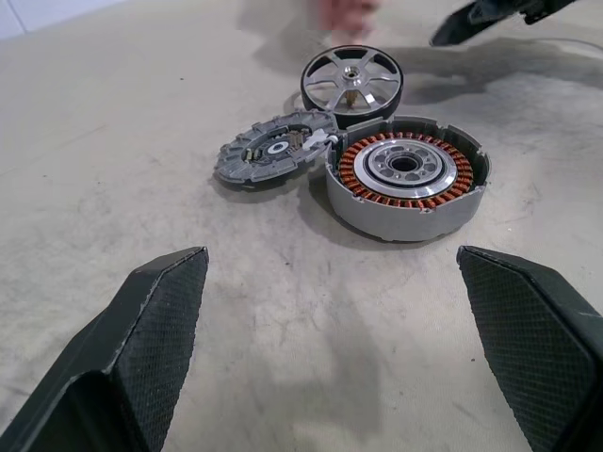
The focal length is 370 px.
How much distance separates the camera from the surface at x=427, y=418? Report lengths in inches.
I'd estimate 5.3 inches.
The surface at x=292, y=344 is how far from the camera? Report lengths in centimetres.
Maybe 16.0 centimetres.
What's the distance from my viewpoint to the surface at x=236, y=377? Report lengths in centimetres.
15.2 centimetres from the camera.
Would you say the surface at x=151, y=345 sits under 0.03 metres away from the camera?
No.
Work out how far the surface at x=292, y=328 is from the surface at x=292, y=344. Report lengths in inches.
Estimated: 0.3 inches.
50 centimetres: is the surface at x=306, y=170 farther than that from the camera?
No.
